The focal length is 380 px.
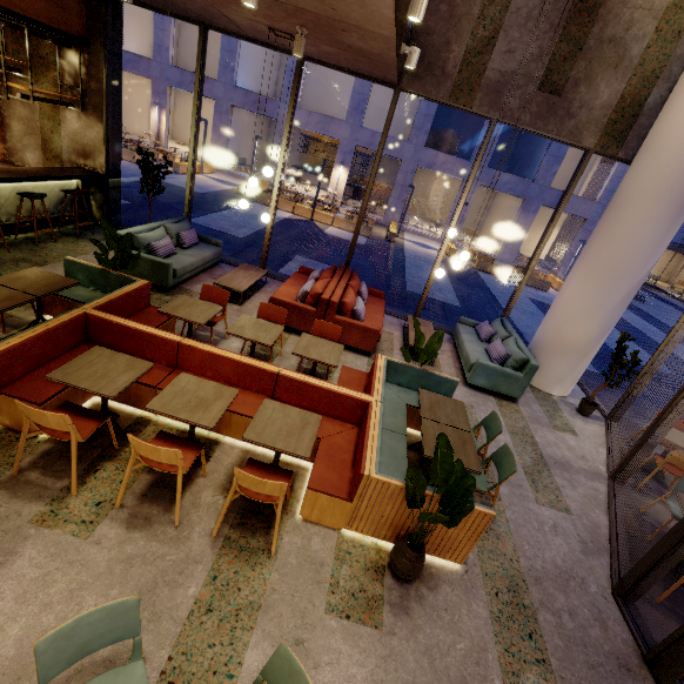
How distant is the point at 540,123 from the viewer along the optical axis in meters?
7.21

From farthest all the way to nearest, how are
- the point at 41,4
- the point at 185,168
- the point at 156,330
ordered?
the point at 185,168 > the point at 41,4 > the point at 156,330

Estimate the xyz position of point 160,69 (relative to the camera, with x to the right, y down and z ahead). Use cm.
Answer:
(-1091, -1639, 2278)

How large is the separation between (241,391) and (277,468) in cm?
122

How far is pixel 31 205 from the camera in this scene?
7.87 metres

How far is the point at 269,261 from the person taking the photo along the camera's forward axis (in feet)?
38.4

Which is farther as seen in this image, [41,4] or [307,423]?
[41,4]

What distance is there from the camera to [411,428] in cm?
545

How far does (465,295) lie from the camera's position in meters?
14.6

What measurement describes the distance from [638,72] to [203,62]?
27.2 ft

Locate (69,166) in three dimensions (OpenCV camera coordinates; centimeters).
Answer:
(-633, -410, 888)

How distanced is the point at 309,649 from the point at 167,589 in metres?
1.17

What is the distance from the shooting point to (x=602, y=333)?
720cm

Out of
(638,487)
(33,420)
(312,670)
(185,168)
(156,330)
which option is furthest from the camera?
(185,168)

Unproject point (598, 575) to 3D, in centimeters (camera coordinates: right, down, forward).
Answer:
(284, 258, 411)

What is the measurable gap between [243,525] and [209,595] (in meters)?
0.64

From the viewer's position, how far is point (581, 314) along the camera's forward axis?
7.15 m

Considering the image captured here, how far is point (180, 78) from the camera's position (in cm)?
2282

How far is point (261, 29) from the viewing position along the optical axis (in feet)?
21.0

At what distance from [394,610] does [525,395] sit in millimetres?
5510

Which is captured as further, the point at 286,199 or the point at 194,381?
the point at 286,199

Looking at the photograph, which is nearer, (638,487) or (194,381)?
(194,381)

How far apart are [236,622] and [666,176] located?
839 cm
